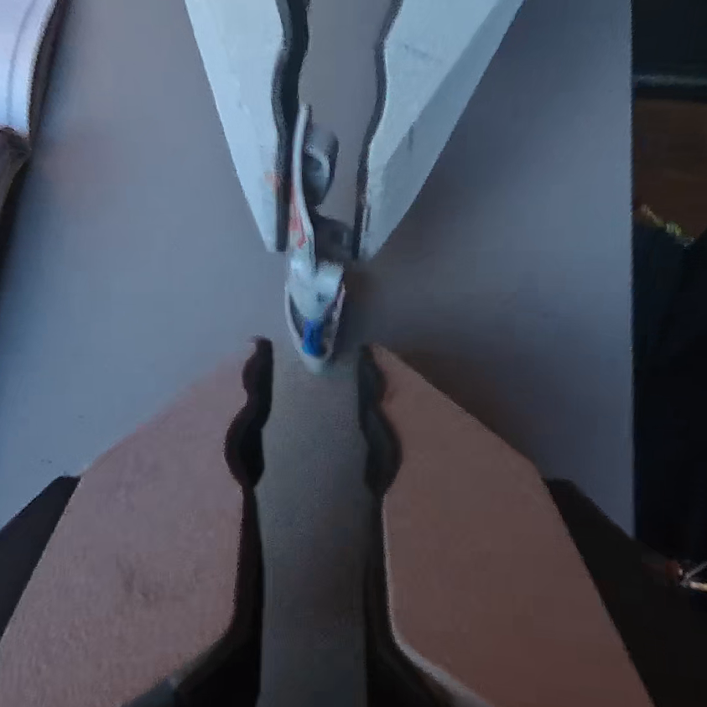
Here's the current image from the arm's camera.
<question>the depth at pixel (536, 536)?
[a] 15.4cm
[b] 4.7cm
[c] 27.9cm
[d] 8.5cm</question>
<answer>d</answer>
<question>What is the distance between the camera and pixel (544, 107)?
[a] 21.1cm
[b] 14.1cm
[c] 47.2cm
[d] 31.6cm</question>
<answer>a</answer>
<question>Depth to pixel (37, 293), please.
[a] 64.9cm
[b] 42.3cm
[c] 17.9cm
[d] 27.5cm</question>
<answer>c</answer>
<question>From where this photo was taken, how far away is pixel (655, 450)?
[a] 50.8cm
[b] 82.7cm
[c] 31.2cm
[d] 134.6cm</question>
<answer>c</answer>
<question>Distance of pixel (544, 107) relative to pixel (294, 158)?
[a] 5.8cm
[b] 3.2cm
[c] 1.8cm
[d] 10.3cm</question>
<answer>d</answer>
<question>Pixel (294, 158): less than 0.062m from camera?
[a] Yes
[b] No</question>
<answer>b</answer>
